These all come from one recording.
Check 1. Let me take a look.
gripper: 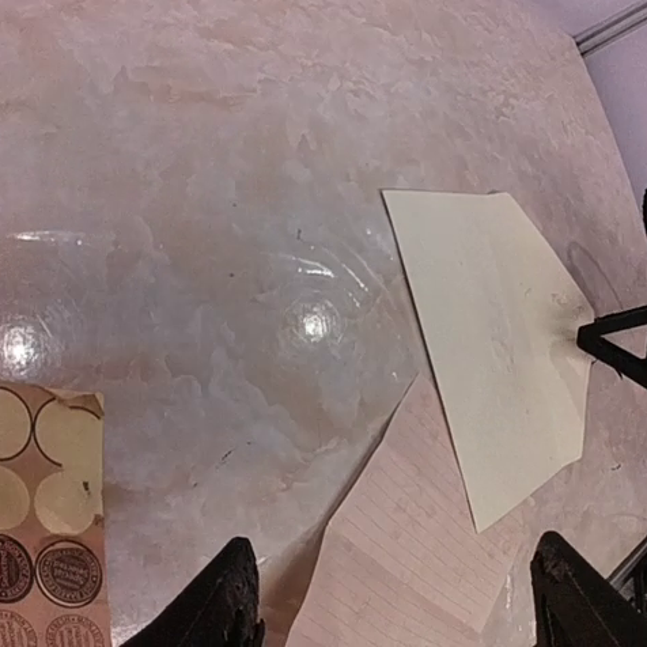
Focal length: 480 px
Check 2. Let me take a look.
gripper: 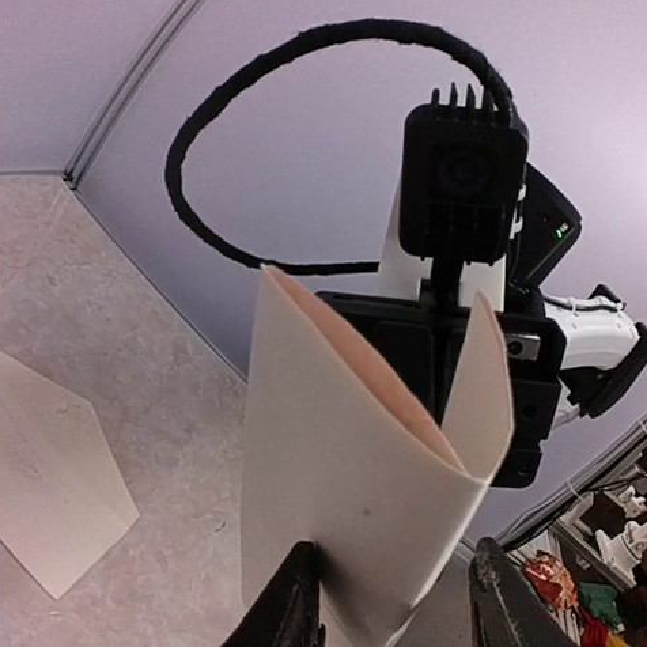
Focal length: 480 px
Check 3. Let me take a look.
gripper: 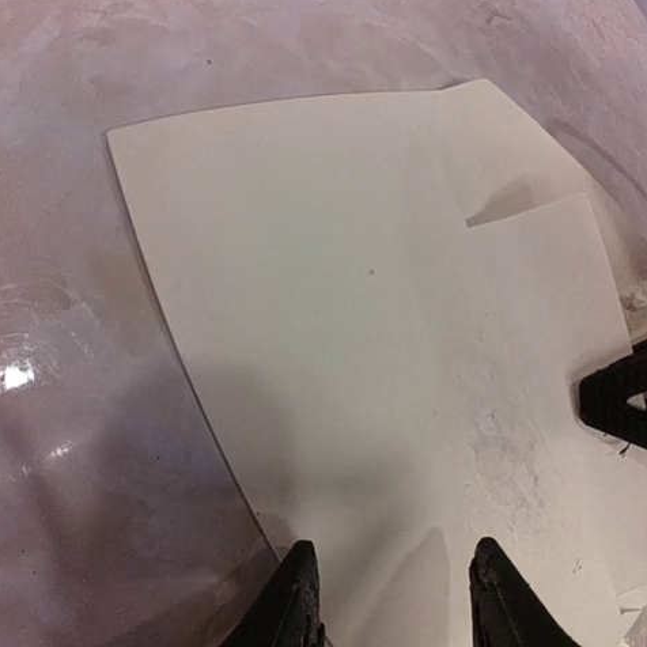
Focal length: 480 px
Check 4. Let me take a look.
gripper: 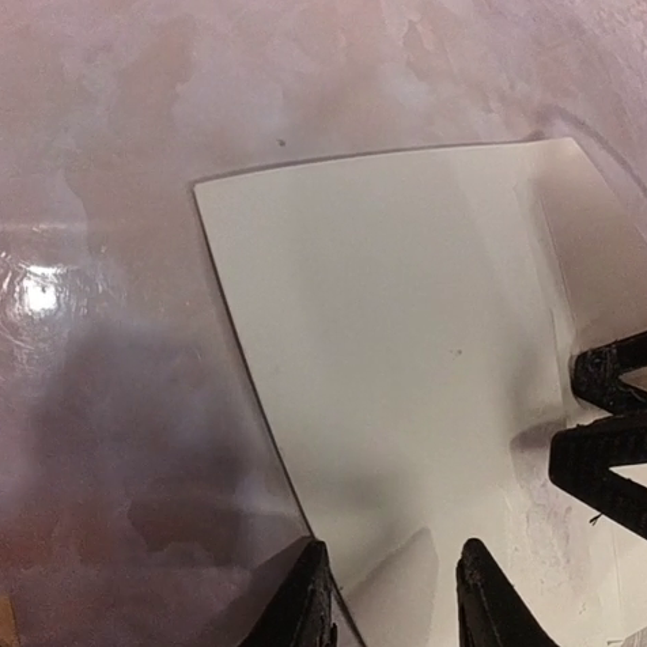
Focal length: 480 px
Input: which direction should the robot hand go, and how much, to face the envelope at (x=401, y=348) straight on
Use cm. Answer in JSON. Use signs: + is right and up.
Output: {"right_cm": 0.2, "up_cm": 3.1}
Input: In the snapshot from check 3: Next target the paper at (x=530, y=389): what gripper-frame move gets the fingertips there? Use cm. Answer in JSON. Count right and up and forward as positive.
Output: {"right_cm": 4.1, "up_cm": 0.8, "forward_cm": 5.2}
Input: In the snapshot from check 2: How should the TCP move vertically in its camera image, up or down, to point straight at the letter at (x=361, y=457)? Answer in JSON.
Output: {"answer": "up"}
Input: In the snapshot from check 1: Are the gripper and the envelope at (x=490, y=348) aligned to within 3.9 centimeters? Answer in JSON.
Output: {"answer": false}
